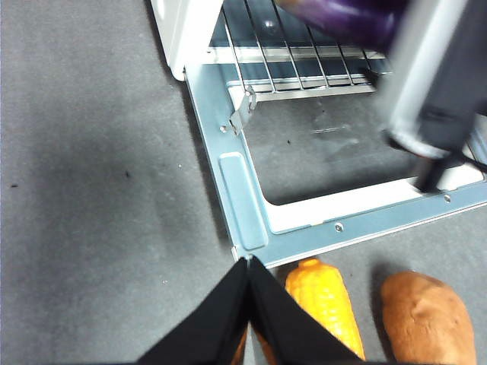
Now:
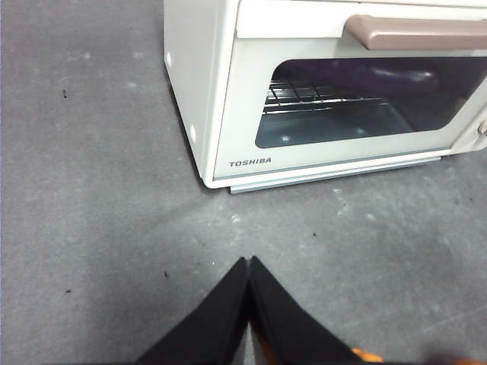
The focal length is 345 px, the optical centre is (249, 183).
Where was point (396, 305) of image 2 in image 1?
hidden
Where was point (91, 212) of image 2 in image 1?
[34, 94]
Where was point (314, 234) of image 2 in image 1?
[288, 142]
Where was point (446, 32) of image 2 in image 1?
out of view
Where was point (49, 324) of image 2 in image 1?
out of view
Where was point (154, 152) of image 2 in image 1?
[110, 22]
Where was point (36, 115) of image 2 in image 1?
out of view
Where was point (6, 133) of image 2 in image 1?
out of view
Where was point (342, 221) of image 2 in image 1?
[318, 130]
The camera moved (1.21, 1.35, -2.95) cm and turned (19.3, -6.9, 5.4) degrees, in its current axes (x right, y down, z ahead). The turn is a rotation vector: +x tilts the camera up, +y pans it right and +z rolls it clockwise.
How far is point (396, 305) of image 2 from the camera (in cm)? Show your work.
In image 1: hidden, so can't triangulate
Depth ≈ 31.1 cm
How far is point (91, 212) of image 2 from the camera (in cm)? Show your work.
In image 1: (34, 94)
Lens distortion: small
Corrected for the turn = (34, 94) rotated by (-19.3, 6.9, -5.4) degrees = (90, 231)
Parallax in y = 231 - 212 = 19 px
Pixels from centre = 231 - 183 = 48 px
Depth = (focal length × move down - pixels from centre × move ahead) / parallax = (345 × 1.35 - 48 × (-2.95)) / 19 = (465.75 - (-141.6)) / 19 = 607.35 / 19 = 32.0 cm
